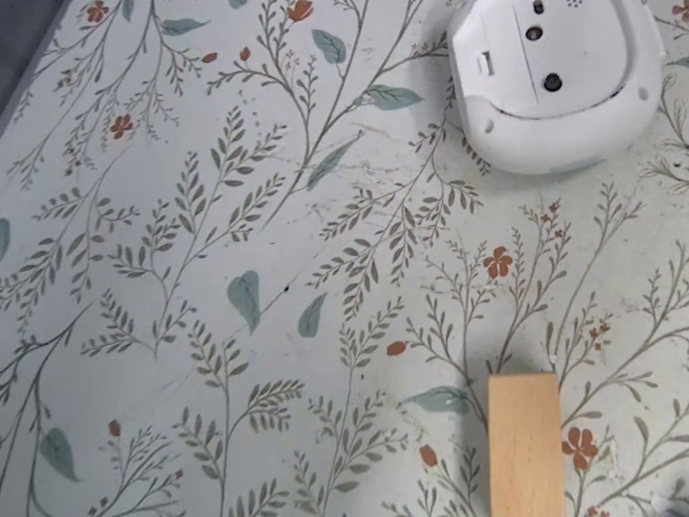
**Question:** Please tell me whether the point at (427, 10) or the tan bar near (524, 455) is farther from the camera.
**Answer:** The point at (427, 10)

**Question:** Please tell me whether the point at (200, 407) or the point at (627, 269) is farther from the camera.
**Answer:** The point at (200, 407)

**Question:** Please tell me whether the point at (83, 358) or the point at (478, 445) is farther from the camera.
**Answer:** The point at (83, 358)

